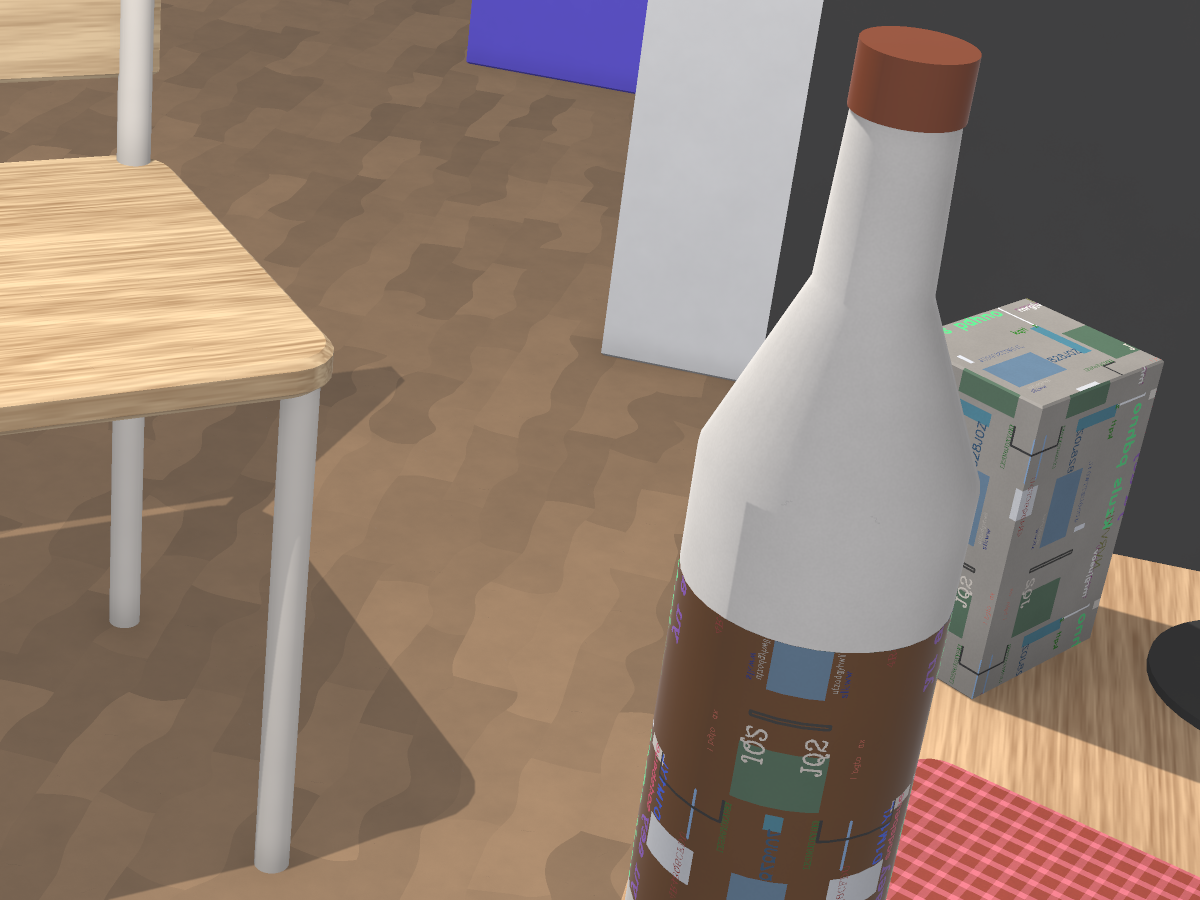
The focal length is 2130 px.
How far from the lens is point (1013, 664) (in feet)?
2.71

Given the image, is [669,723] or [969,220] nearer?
[669,723]

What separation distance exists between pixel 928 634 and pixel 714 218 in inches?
79.09

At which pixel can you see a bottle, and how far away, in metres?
[824, 534], 0.535 metres

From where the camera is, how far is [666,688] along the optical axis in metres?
0.59

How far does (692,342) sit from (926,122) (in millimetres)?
2112

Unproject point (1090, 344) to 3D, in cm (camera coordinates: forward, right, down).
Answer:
(81.3, 18.8, -4.0)

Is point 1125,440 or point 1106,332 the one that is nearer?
point 1125,440

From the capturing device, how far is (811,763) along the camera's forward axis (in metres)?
0.57

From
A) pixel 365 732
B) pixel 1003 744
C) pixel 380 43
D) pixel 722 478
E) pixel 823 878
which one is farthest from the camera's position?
pixel 380 43

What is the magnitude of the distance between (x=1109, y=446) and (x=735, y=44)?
1705 mm

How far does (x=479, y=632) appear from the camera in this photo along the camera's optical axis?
6.757 ft

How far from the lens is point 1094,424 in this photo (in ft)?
2.59

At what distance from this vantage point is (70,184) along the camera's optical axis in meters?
1.73

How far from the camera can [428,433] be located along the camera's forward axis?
241.4 centimetres

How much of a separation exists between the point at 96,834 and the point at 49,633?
301 millimetres

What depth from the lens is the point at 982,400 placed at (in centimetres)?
77.6

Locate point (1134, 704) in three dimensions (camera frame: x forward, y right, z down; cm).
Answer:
(82.7, 20.8, 9.9)
